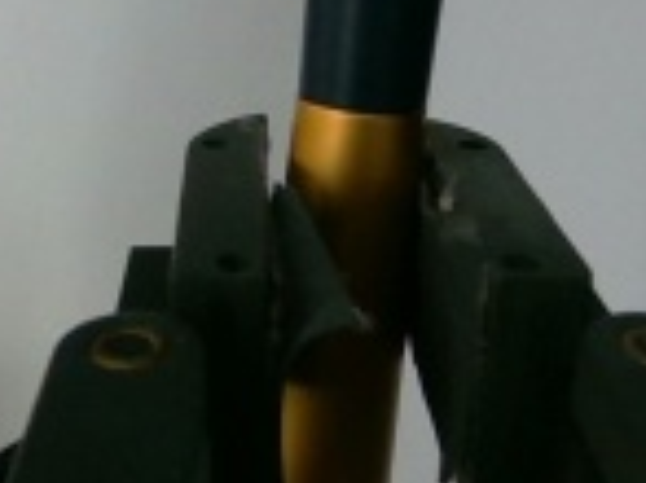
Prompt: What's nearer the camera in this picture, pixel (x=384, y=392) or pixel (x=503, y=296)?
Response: Going with pixel (x=503, y=296).

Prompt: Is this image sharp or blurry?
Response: It is rather blurry and low in detail, with the gripper mostly in shadow.

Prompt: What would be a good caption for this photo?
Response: A robot gripper holding a gold and dark rod.

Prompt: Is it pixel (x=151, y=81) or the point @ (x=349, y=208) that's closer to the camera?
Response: It's the point @ (x=349, y=208).

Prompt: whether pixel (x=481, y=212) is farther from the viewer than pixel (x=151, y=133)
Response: no

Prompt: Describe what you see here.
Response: Two black gripper jaws close around an upright rod that is shiny gold below and dark blue or black at the top, against a plain pale grey background.

